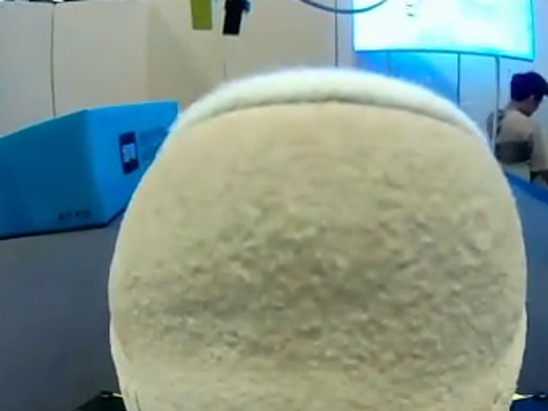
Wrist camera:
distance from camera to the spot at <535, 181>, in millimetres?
1457 mm

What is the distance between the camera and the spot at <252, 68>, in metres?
2.316 m

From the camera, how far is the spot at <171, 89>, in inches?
99.2 in

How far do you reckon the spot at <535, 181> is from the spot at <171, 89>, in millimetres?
2578 mm

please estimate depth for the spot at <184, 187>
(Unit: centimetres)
4.5 cm

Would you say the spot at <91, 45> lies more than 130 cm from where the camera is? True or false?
true

